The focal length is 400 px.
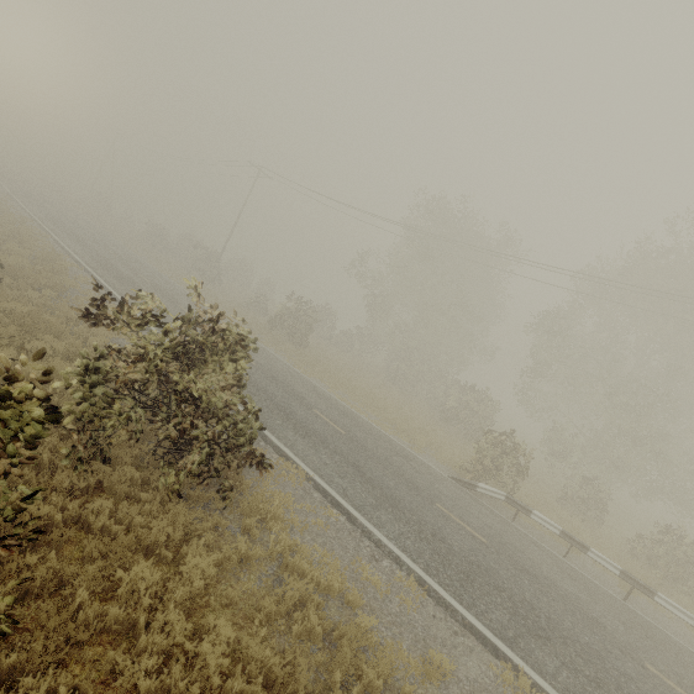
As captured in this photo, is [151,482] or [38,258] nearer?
[151,482]

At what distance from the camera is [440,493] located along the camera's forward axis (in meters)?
13.0

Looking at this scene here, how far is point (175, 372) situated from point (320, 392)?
1192 cm

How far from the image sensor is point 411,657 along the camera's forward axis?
615 centimetres

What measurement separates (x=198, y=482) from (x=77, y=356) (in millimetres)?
5434

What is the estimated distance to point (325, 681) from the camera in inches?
205

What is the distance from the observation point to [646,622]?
35.5ft

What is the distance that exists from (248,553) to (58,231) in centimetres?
2993

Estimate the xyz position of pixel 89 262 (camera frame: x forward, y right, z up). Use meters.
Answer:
(22.92, -14.45, 4.67)

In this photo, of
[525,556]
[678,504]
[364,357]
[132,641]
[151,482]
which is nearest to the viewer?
[132,641]

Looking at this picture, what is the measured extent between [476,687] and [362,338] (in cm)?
3310

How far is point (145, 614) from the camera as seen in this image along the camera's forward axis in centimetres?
485

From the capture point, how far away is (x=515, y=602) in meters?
8.65

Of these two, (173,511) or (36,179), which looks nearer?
(173,511)

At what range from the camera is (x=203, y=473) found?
23.4ft

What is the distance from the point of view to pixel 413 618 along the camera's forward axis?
277 inches

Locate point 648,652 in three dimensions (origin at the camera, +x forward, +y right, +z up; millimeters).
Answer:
(9099, 7383, -7489)

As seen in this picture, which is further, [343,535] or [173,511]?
[343,535]

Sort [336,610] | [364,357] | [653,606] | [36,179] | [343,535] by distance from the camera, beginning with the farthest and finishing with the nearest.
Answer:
[36,179] → [364,357] → [653,606] → [343,535] → [336,610]

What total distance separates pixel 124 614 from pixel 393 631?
4.23m
